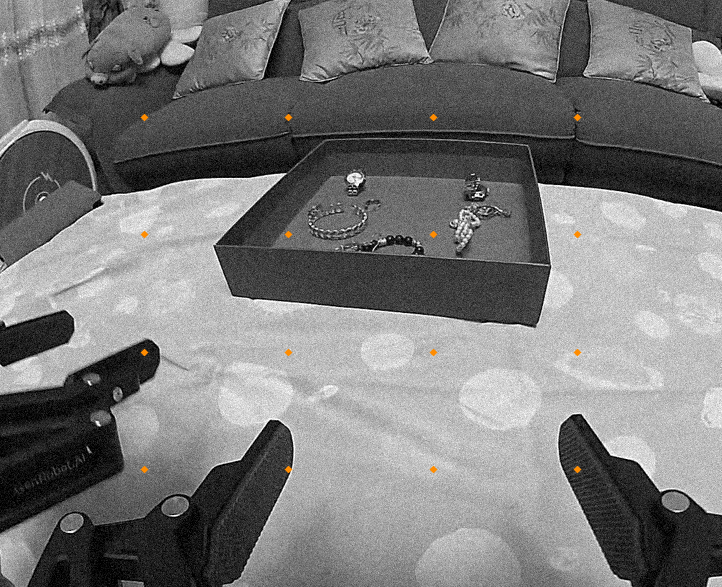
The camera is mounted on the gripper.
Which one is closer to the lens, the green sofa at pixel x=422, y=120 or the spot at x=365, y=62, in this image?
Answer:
the green sofa at pixel x=422, y=120
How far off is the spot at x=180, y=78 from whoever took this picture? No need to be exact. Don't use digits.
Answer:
one hundred thirty-seven centimetres
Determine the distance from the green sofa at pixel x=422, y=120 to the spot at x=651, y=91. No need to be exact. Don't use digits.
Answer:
sixty-eight centimetres
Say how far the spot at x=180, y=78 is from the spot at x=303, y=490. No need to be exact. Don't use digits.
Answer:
one hundred sixty-nine centimetres
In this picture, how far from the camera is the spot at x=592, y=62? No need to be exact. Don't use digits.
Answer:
ninety-eight centimetres
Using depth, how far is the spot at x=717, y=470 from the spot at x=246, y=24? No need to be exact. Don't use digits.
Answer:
one hundred sixty-seven centimetres
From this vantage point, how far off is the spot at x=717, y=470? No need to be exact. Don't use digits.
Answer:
fourteen centimetres
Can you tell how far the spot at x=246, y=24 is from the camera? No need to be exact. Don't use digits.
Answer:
one hundred twenty-two centimetres
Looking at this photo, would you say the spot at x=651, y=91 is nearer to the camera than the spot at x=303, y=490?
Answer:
no
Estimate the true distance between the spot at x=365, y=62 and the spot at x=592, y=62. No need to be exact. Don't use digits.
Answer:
seventy-two centimetres
